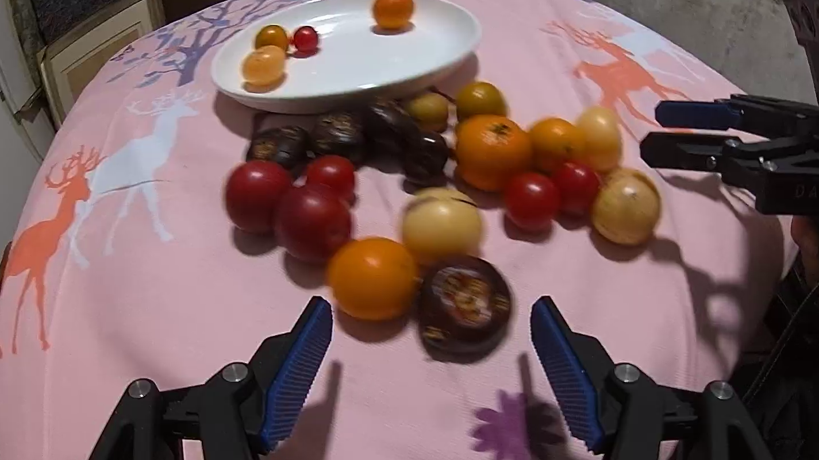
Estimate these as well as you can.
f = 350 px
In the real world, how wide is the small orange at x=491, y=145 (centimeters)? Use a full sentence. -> The real-world width of the small orange at x=491, y=145 is close to 4.3 centimetres.
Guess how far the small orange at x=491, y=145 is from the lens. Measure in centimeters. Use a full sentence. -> The distance between the camera and the small orange at x=491, y=145 comes out to 18.4 centimetres.
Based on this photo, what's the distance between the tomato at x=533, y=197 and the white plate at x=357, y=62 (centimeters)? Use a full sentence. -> Going straight from the tomato at x=533, y=197 to the white plate at x=357, y=62 covers 22.3 centimetres.
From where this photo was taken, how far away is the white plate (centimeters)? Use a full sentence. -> The white plate has a depth from the camera of 30.5 centimetres.
